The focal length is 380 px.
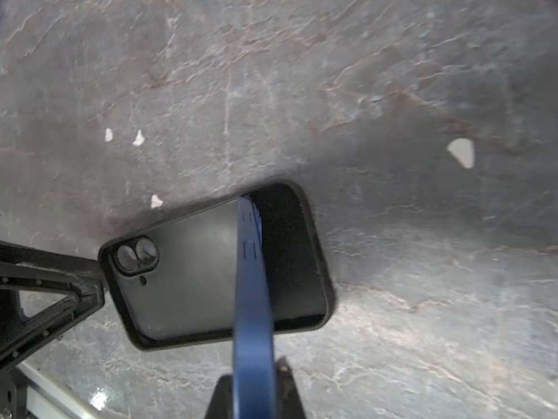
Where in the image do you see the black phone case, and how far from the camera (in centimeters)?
(186, 290), 24.2 centimeters

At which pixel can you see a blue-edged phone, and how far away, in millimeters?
[250, 302], 85 millimeters

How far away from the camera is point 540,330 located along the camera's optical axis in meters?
0.162

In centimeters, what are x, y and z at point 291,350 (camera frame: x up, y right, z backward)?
(-7.2, 0.6, -21.4)

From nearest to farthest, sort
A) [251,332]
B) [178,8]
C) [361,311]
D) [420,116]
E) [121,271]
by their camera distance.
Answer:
[251,332]
[420,116]
[361,311]
[178,8]
[121,271]

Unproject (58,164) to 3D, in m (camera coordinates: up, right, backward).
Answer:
(0.034, -0.175, -0.287)

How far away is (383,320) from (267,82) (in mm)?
126

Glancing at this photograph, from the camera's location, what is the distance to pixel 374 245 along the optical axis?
0.186 m

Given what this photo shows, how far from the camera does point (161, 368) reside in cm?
26.1

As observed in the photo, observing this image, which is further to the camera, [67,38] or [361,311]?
[67,38]

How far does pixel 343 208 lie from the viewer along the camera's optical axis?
19.0cm

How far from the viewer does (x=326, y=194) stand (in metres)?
0.193

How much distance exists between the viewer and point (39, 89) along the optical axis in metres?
0.286

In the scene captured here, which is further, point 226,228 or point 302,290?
point 226,228

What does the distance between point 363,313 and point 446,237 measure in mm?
53

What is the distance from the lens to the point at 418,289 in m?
0.180

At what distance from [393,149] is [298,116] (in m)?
0.049

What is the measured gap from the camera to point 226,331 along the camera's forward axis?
0.230 meters

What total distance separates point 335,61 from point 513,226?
101 millimetres
